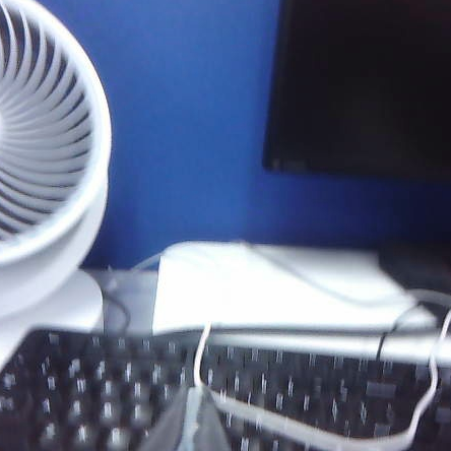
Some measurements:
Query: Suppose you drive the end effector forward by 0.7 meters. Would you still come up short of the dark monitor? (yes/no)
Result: no
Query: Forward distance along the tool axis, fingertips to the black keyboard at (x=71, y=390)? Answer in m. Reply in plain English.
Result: 0.145 meters or so.
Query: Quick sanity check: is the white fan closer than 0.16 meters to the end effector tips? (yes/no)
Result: no
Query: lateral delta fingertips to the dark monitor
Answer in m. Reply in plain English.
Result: About 0.161 meters to the right, I think.
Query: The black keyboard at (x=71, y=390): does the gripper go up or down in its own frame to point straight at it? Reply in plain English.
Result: Shift down.
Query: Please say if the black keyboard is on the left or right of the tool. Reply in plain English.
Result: For the black keyboard, it's left.
